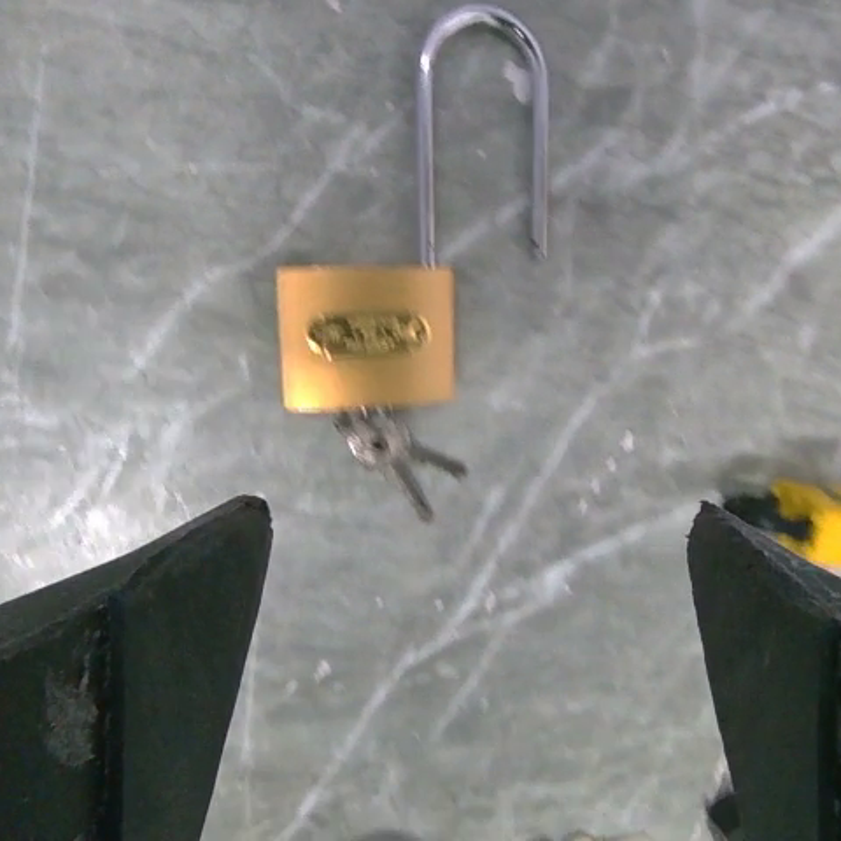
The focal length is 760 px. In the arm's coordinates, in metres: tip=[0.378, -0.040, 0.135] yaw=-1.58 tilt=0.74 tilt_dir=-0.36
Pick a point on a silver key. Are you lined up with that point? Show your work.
Silver key: at (379, 438)
Going straight down, the gripper lands at: (396, 412)
Offset right in the image ≈ -0.004 m
Offset up in the image ≈ -0.012 m
Image right, in the arm's axes = (cos(yaw), sin(yaw)) = (cos(-1.58), sin(-1.58)) = (-0.009, -1.000)
Image up, in the arm's axes = (-sin(yaw), cos(yaw)) = (1.000, -0.009)
Move = offset right * image right + offset up * image up = -0.004 * (-0.009, -1.000) + (-0.012) * (1.000, -0.009) = (-0.012, 0.004) m
New position = tip + move = (0.378, -0.040) + (-0.012, 0.004) = (0.366, -0.036) m
Length of the move = sqrt((-0.012)^2 + 0.004^2) = 0.013 m
Lined up (within 0.02 m)? 0.013 < 0.02, so yes
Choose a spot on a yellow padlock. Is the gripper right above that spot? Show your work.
Yellow padlock: at (365, 314)
Going straight down, the gripper lands at: (396, 412)
Offset right in the image ≈ -0.009 m
Offset up in the image ≈ 0.032 m
Image right, in the arm's axes = (cos(yaw), sin(yaw)) = (cos(-1.58), sin(-1.58)) = (-0.009, -1.000)
Image up, in the arm's axes = (-sin(yaw), cos(yaw)) = (1.000, -0.009)
Move = offset right * image right + offset up * image up = -0.009 * (-0.009, -1.000) + 0.032 * (1.000, -0.009) = (0.032, 0.009) m
New position = tip + move = (0.378, -0.040) + (0.032, 0.009) = (0.410, -0.031) m
Length of the move = sqrt(0.032^2 + 0.009^2) = 0.033 m
Lined up (within 0.02 m)? 0.033 >= 0.02, so no
